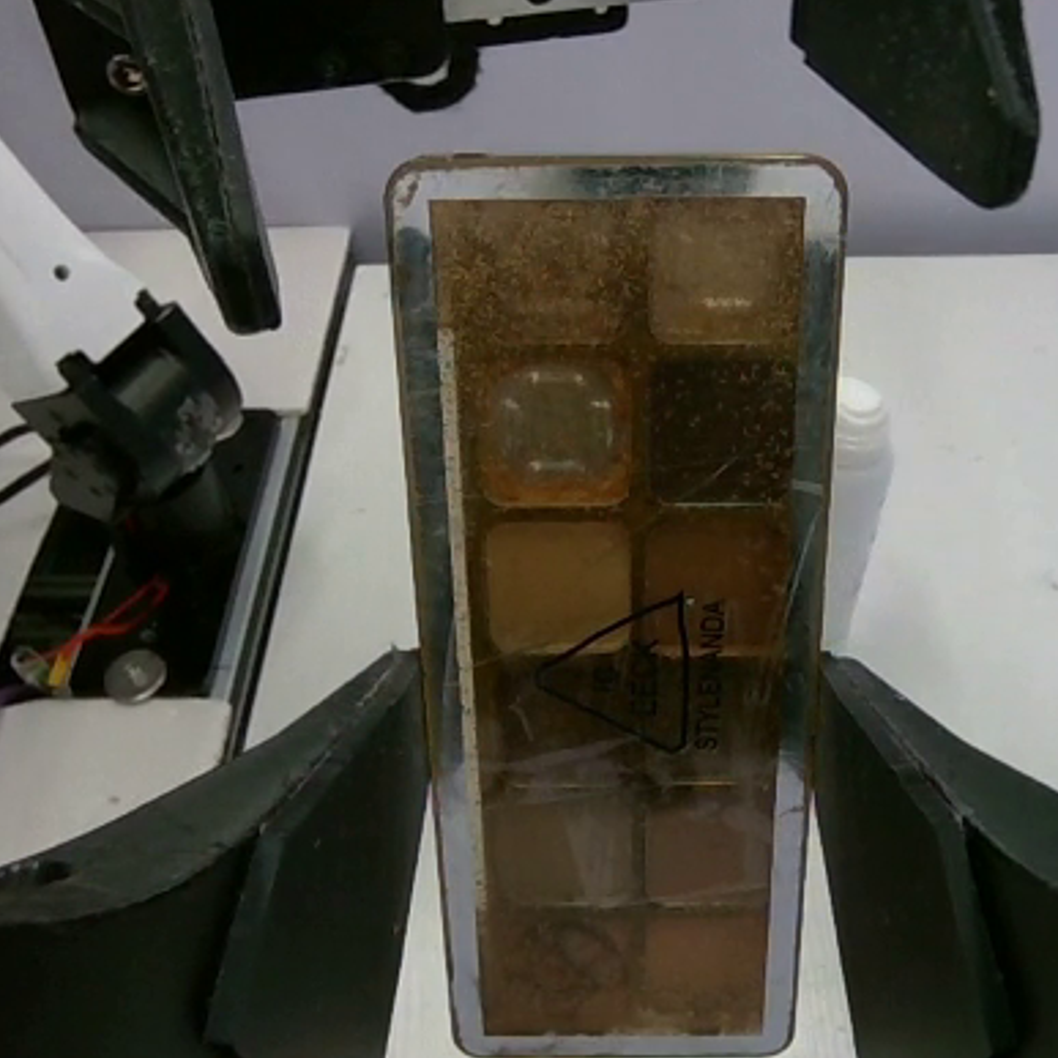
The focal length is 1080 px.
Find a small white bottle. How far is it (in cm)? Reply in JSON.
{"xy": [862, 419], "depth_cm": 44.1}
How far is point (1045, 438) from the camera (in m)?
0.640
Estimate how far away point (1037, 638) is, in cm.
55.0
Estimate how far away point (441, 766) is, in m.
0.143
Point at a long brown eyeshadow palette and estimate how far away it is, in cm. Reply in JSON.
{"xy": [619, 326], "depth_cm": 12.5}
